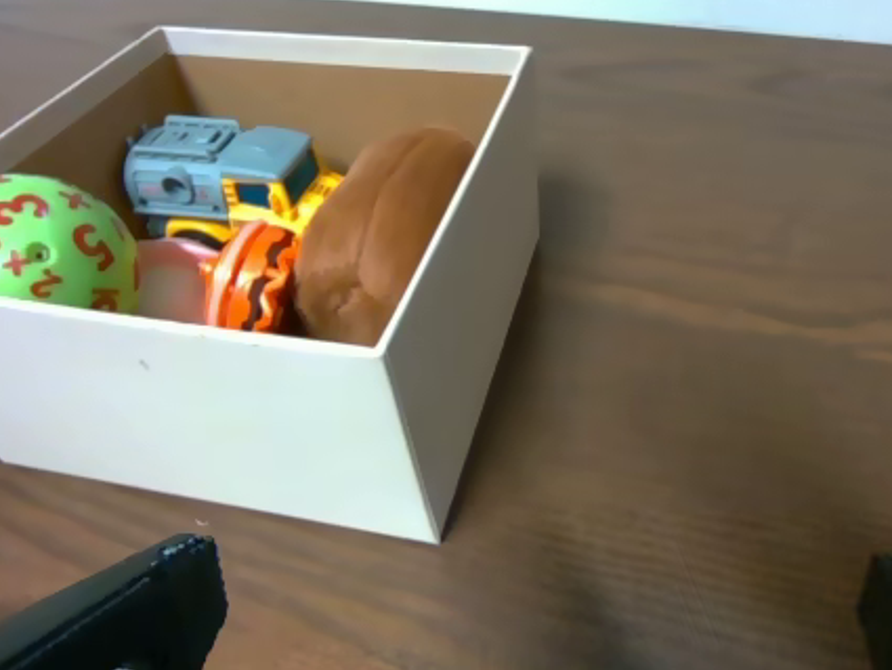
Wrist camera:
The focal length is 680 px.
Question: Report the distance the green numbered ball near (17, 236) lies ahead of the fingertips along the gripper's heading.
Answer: approx. 137 mm

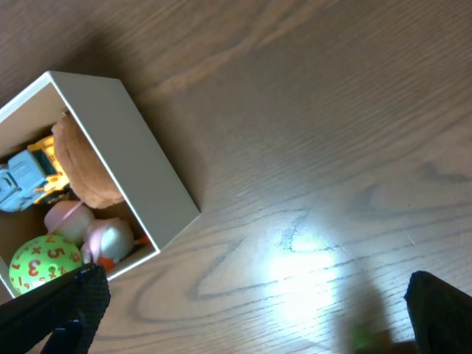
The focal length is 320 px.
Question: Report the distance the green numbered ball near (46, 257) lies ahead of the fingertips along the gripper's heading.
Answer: approx. 188 mm

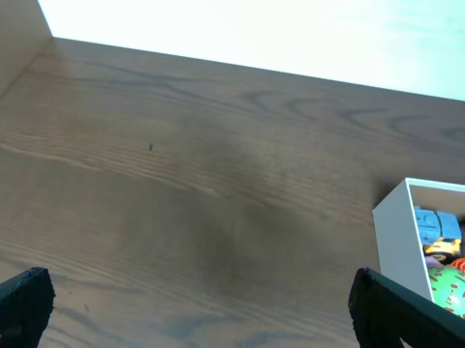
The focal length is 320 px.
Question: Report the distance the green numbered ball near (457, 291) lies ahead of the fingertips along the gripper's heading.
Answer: approx. 188 mm

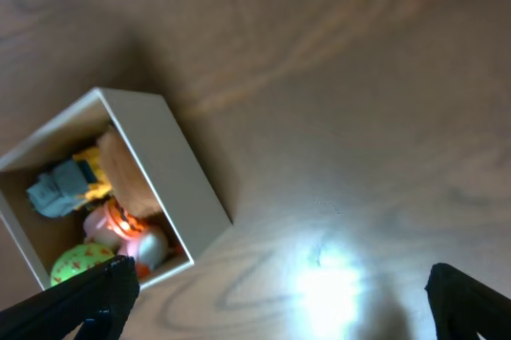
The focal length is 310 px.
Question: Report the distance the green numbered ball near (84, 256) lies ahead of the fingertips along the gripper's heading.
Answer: approx. 191 mm

